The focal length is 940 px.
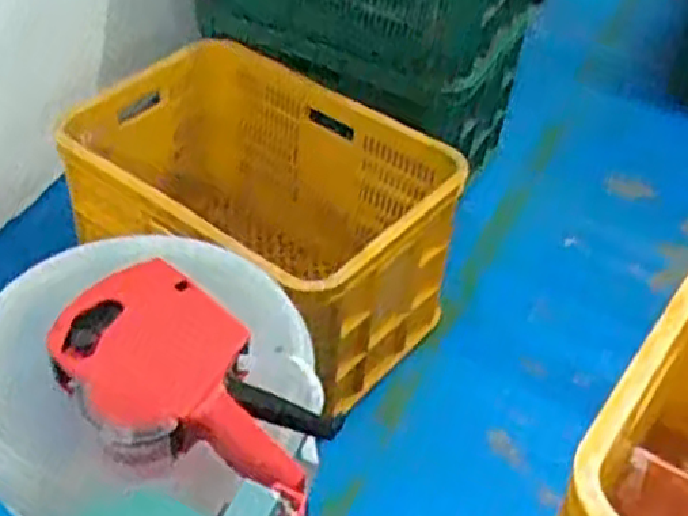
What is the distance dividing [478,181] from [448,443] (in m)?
0.612

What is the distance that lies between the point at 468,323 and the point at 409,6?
0.522 metres

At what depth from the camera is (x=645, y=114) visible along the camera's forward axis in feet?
5.710

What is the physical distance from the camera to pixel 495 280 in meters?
1.559

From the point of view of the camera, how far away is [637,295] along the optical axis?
4.992 feet

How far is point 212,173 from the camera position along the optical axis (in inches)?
61.13

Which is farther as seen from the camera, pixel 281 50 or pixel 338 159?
pixel 281 50

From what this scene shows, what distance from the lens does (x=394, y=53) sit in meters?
1.519

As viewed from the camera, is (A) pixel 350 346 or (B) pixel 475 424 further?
(B) pixel 475 424

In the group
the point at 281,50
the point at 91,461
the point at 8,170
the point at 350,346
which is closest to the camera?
the point at 91,461

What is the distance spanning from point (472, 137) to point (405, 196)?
0.957 ft

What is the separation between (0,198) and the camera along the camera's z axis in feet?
4.577

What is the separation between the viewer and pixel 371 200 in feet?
4.724

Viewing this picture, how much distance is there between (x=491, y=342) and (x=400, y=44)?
1.655ft

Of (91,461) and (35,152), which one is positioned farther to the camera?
(35,152)

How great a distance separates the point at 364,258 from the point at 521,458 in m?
0.391

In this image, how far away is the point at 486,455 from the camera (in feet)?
4.488

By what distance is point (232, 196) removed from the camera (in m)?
1.552

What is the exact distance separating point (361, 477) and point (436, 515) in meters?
0.114

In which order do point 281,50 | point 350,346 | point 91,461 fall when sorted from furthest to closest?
1. point 281,50
2. point 350,346
3. point 91,461

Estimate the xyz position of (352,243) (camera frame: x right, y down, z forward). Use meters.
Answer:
(0.013, -0.023, 1.505)

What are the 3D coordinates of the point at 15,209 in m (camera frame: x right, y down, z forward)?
(-0.496, -0.073, 1.407)

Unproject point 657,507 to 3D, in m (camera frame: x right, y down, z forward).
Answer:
(0.260, 0.206, 0.790)
